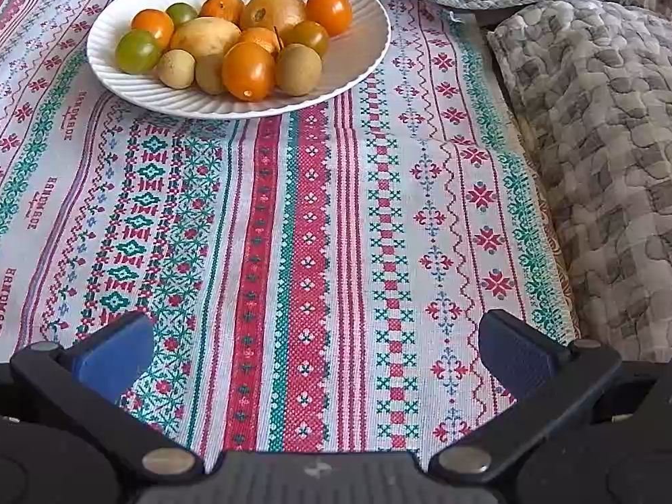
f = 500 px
[request] Which way, left or right, should the white plate at (351, 57) be dragged across the image to reach the orange tomato at (246, 63)?
[reply] left
[request] Is the measured width of the orange tomato at (246, 63) below 1 cm? (Y/N)
[reply] N
